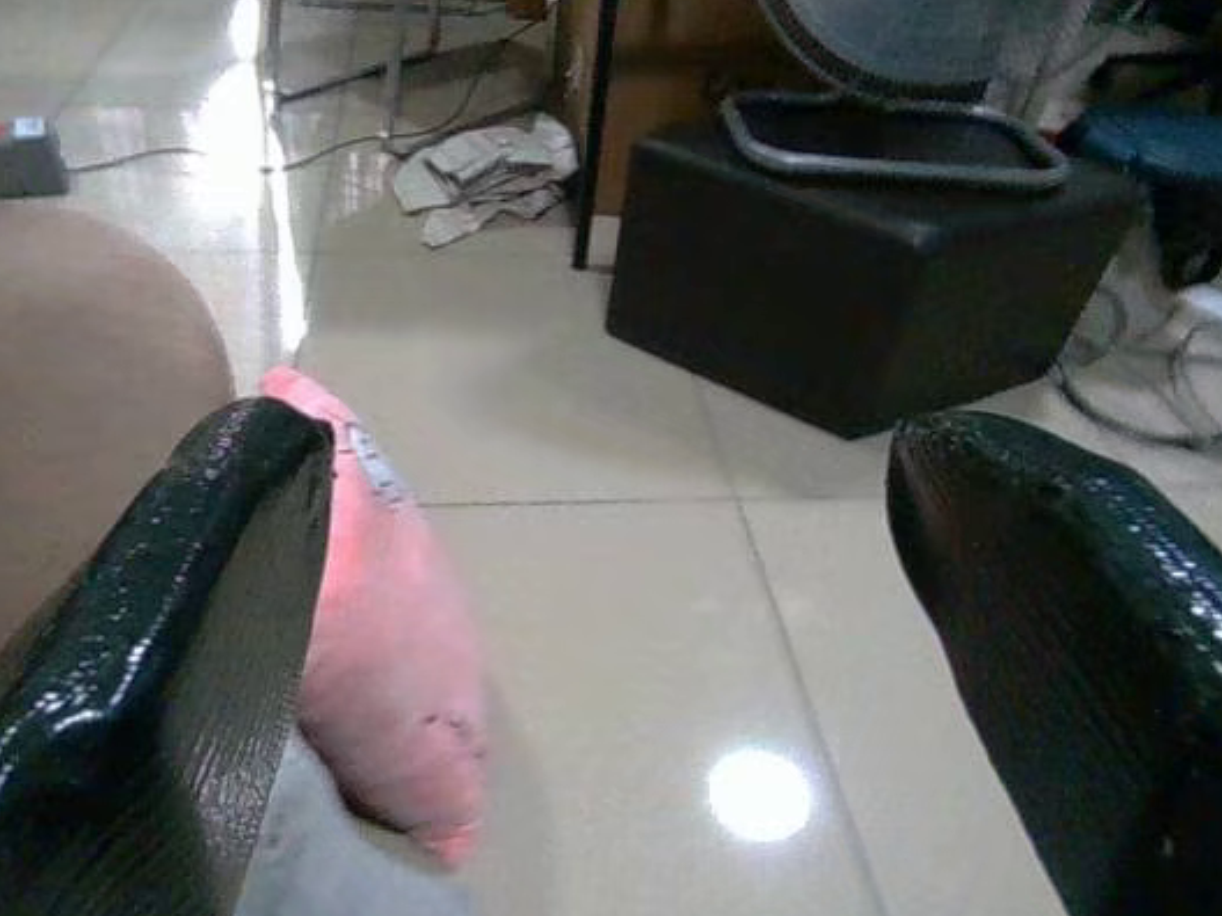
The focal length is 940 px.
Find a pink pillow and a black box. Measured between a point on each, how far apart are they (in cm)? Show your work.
Pink pillow: pixel (390, 689), depth: about 62.0 cm
Black box: pixel (859, 307), depth: about 104.7 cm
Gap in the image plane: about 53.4 cm
Depth gap = 104.7 - 62.0 = 42.7 cm
Total distance = sqrt(gap in the image plane^2 + depth gap^2) = sqrt(53.4^2 + 42.7^2) = 68.4 cm
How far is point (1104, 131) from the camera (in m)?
1.22
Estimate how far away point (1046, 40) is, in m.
1.00
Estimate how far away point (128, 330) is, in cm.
66.7
